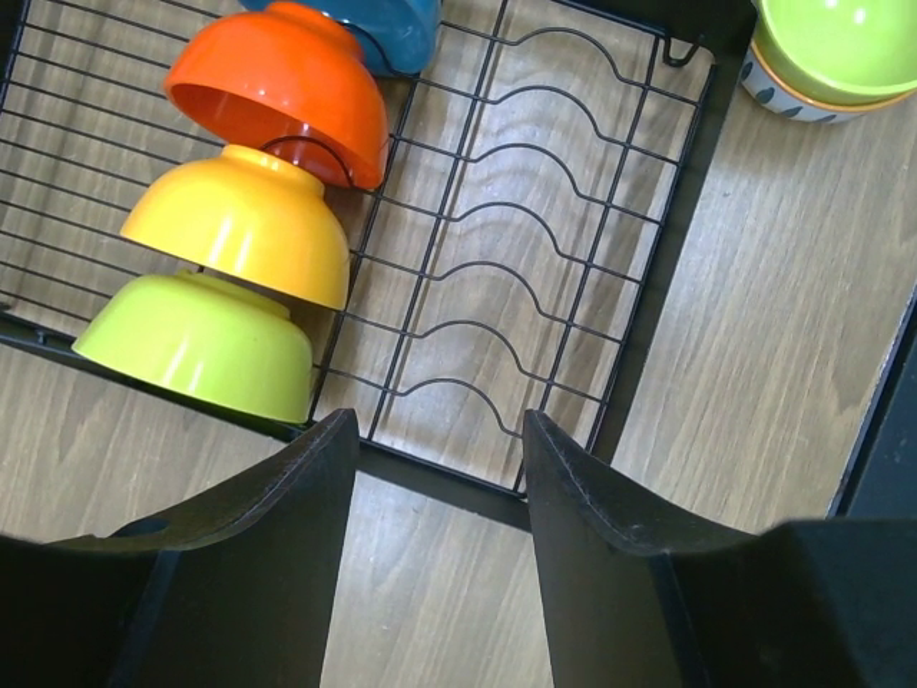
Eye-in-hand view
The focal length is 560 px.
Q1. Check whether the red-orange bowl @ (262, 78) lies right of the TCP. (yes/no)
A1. No.

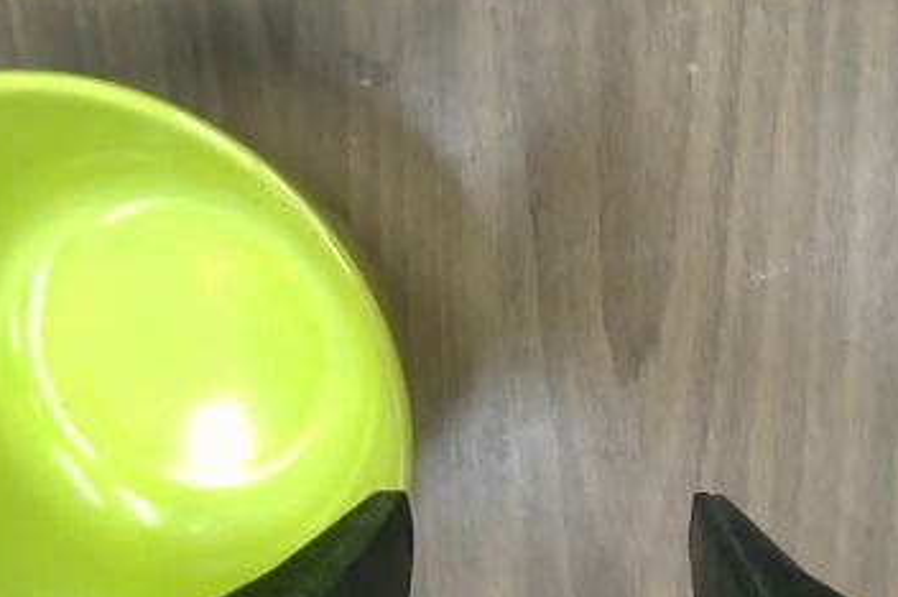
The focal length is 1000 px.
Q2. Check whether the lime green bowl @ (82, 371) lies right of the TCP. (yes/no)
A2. No.

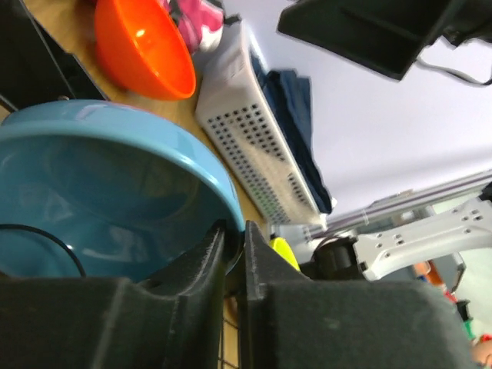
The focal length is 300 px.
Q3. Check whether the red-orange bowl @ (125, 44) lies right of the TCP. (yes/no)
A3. No.

